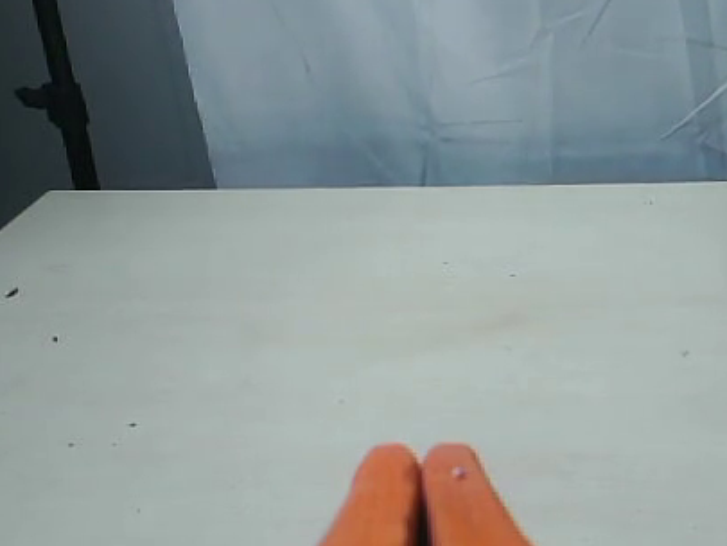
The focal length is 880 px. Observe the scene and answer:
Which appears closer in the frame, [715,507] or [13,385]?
[715,507]

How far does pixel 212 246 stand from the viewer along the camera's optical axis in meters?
0.641

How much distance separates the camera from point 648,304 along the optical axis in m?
0.511

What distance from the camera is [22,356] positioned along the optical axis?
530 mm

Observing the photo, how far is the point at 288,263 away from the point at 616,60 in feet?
0.973

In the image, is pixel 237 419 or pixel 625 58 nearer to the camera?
pixel 237 419

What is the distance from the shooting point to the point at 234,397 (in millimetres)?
471

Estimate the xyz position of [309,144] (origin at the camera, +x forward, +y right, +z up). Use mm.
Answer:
(755, -45, 109)

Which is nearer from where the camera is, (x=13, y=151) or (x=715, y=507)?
(x=715, y=507)

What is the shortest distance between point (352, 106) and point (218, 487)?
1.322 feet

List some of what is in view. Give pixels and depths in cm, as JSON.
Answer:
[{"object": "dark stand", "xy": [51, 51], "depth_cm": 76.6}]

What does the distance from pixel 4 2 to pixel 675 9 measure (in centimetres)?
55.8

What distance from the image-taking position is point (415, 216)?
0.656 meters

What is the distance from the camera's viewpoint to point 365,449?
42.1cm

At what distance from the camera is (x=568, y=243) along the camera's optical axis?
1.936 feet

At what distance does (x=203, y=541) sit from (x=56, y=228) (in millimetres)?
384

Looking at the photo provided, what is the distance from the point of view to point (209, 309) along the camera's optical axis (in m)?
0.559

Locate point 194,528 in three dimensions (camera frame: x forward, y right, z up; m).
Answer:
(0.387, -0.073, -0.111)
